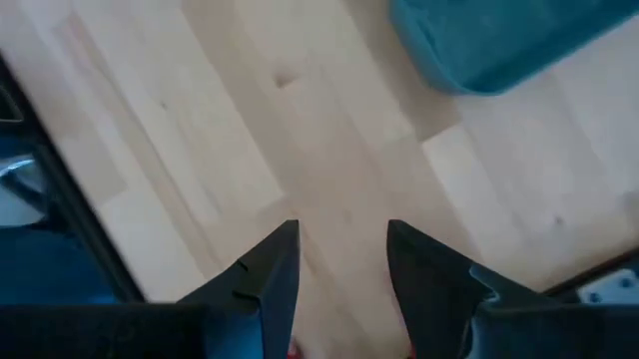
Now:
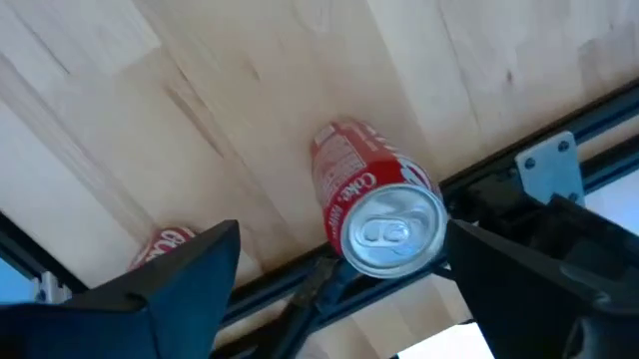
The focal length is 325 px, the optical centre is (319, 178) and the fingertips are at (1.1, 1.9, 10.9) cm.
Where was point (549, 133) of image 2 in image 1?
[607, 270]
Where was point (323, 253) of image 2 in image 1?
out of view
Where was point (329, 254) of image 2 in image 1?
out of view
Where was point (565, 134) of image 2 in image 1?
[625, 272]
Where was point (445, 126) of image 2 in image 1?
[504, 257]
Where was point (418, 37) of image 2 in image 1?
[474, 189]
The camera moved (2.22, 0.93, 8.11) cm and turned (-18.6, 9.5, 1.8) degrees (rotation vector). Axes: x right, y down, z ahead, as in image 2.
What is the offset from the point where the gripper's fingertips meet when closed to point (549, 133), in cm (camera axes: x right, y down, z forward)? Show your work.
Same point in image 1: (607, 270)
Lens distortion: small
Without the rotation = (607, 270) rotated by (18.6, -9.5, -1.8) degrees = (517, 151)
Shift in x = 517 - 549 = -32 px
Pixels from centre = 517 - 319 = 198 px
Depth = (focal length * move right - pixels from centre * move ahead) / shift = (325 * 2.22 - 198 * 8.11) / (-32) = (721.5 - 1605.78) / (-32) = -884.28 / (-32) = 27.6 cm
Right of the camera ~ 19.8 cm
Down from the camera ~ -3.9 cm
From the fingertips = (right, down, depth) - fingertips = (19.8, -3.9, 27.6) - (1.1, 1.9, 10.9) = (18.7, -5.8, 16.7) cm
Would closing now pinch that exact spot? no
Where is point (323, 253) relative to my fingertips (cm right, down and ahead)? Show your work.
Same point in image 1: out of view, so can't triangulate
Depth ~ 30.0 cm
Right of the camera = (x - centre x) * depth / focal length = (323 - 319) * 30.0 / 325 = 0.4 cm
Down from the camera = (y - centre y) * depth / focal length = (253 - 178) * 30.0 / 325 = 6.9 cm
From the fingertips = (right, down, depth) - fingertips = (0.4, 6.9, 30.0) - (1.1, 1.9, 10.9) = (-0.7, 5.0, 19.1) cm
Would closing now pinch that exact spot? no
